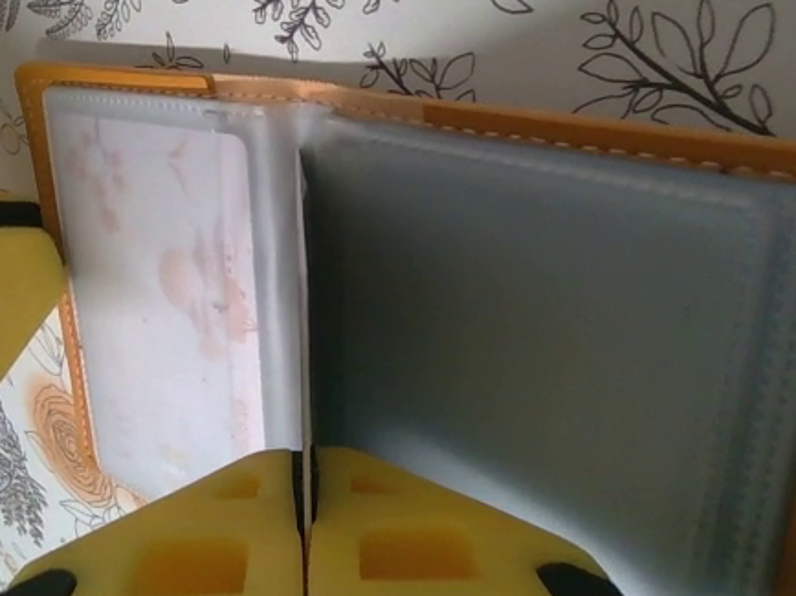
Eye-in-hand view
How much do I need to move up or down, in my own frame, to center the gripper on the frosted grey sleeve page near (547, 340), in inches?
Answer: 0.8 inches up.
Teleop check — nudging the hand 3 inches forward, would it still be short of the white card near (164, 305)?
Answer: No.
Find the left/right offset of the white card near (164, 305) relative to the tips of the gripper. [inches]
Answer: 1.0 inches left.
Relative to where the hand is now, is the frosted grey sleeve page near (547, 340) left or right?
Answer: Right.
